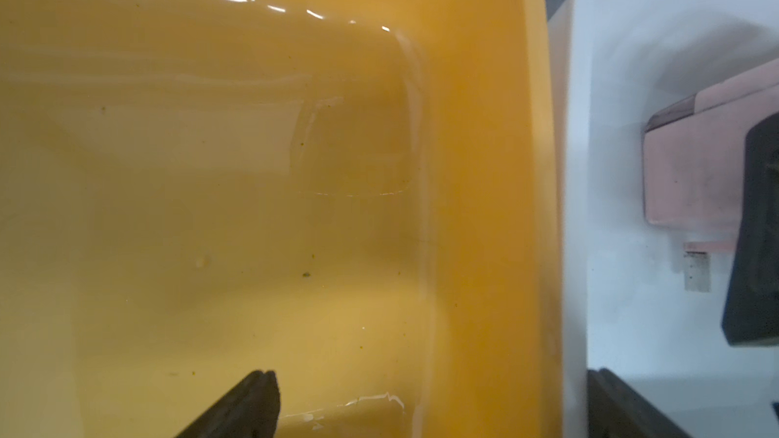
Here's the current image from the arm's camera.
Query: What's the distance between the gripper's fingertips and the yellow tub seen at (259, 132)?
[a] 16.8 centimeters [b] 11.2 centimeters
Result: [b]
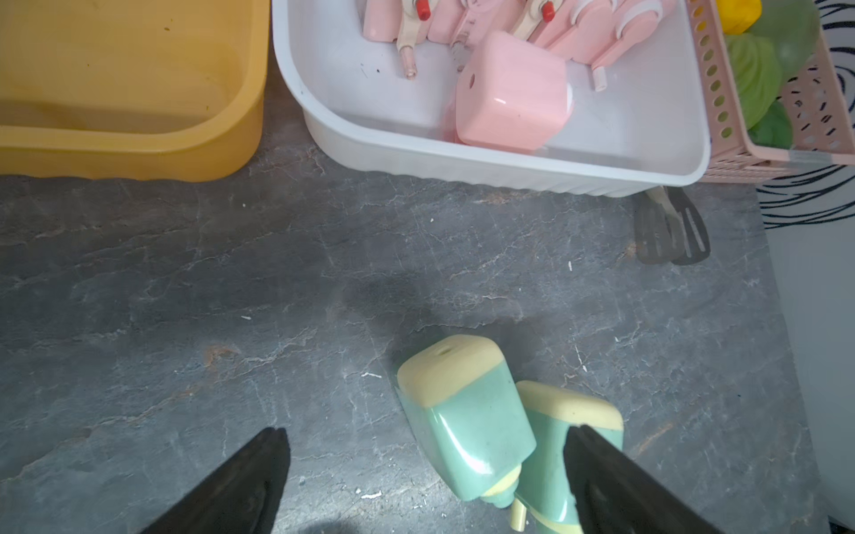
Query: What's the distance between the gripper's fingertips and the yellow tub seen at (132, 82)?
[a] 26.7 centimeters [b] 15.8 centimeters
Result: [a]
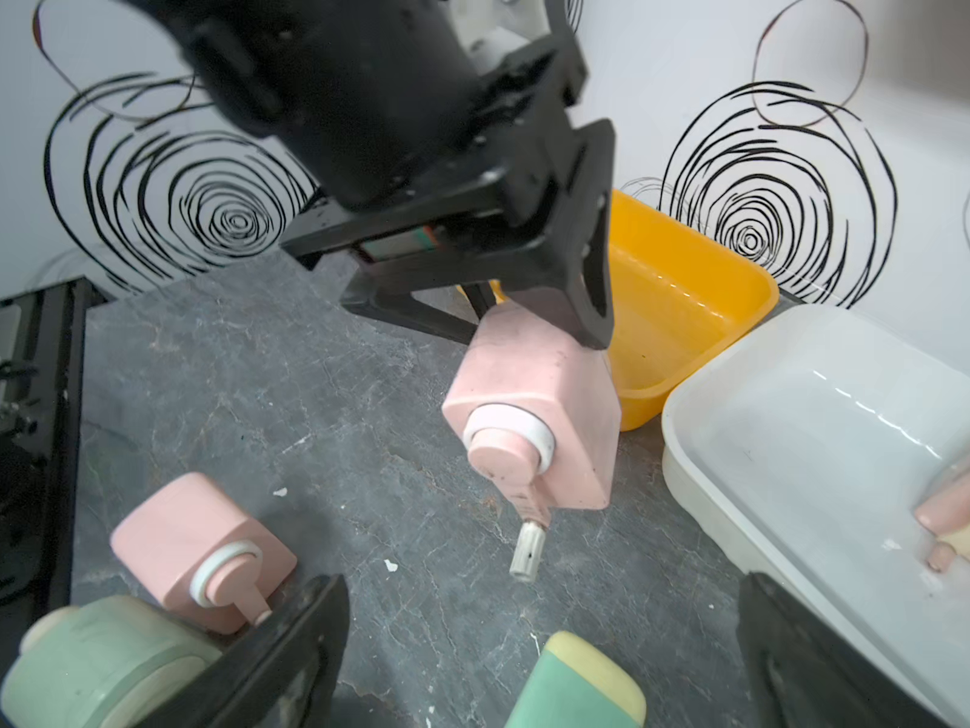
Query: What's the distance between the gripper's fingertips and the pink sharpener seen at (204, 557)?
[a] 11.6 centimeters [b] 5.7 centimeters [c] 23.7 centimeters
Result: [c]
